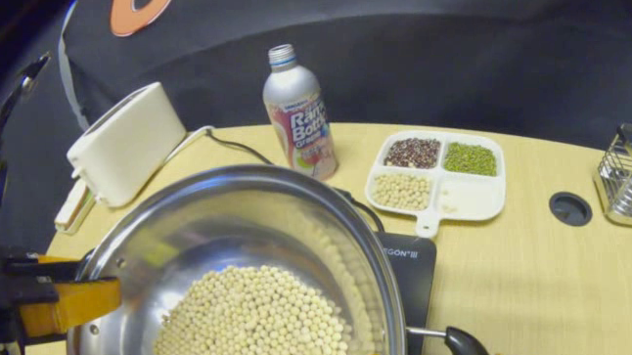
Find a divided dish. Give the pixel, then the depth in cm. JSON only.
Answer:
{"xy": [439, 173], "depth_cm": 34.6}

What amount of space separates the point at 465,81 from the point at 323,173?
0.301 meters

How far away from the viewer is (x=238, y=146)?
1.832ft

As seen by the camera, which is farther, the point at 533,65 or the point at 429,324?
the point at 533,65

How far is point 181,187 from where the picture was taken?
0.237 meters

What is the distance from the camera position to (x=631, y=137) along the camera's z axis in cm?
23.1

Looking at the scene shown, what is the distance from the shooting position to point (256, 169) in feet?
0.710

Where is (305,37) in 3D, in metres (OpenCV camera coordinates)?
(-0.043, -0.290, 0.533)

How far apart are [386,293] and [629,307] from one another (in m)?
0.261

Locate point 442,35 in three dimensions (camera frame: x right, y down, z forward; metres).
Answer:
(0.172, -0.270, 0.440)

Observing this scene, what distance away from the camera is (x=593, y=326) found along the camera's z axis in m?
0.164

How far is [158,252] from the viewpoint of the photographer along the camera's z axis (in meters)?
0.247

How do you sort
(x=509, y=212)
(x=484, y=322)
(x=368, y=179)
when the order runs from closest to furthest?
(x=484, y=322), (x=509, y=212), (x=368, y=179)

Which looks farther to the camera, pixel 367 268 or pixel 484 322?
pixel 484 322

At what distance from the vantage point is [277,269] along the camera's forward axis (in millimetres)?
236

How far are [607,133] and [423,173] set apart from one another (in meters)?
0.395

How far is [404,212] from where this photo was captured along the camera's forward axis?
0.314 m

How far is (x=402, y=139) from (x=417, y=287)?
0.877ft
